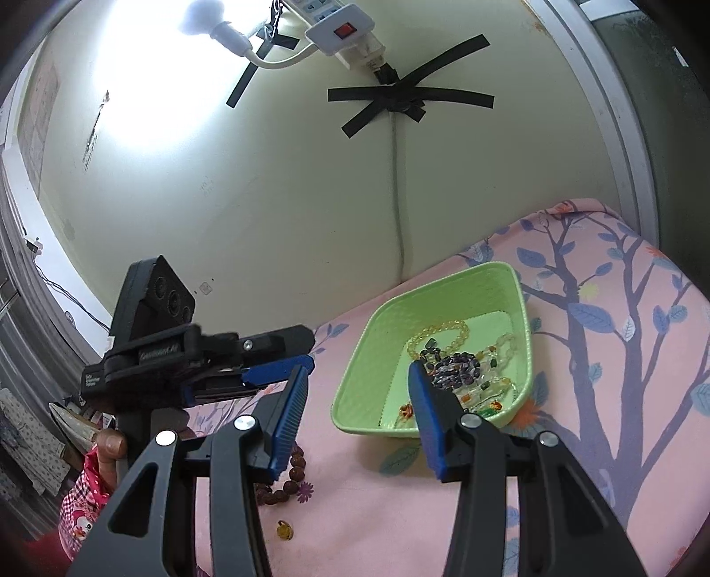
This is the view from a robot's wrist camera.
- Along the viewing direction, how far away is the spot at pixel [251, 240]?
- 43.1 cm
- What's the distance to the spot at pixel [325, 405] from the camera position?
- 33.8 cm
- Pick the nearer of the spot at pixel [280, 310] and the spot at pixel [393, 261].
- the spot at pixel [393, 261]
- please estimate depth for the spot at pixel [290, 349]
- 16.0 cm
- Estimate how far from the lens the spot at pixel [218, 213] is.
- 40.6 cm
